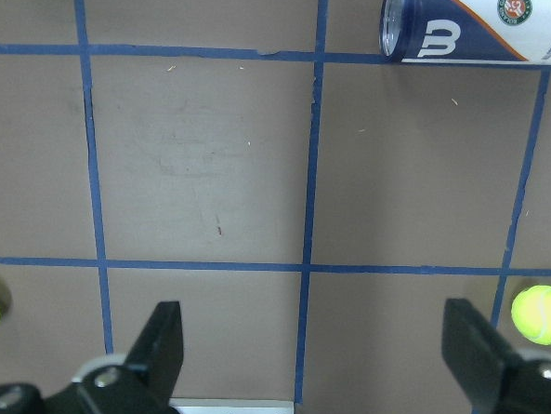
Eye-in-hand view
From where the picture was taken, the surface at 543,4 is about 36.5 cm away.
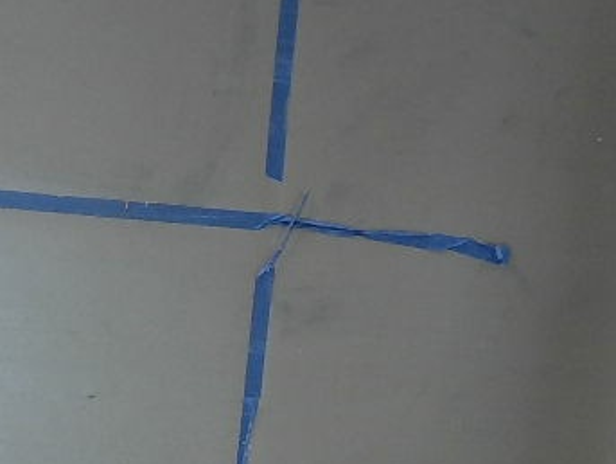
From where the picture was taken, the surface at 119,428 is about 47.2 cm away.
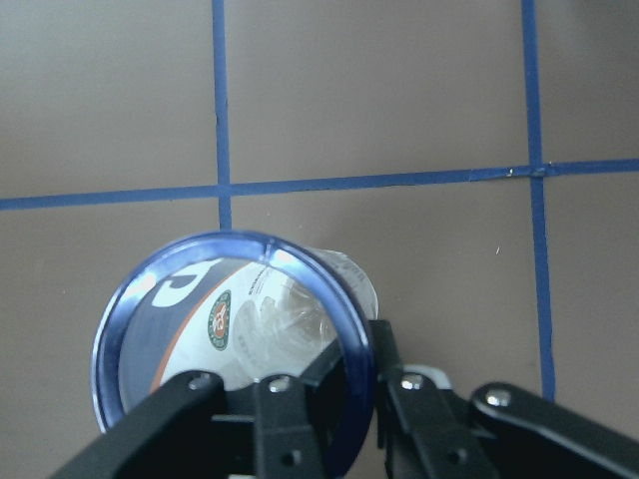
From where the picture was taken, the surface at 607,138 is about 35.3 cm away.
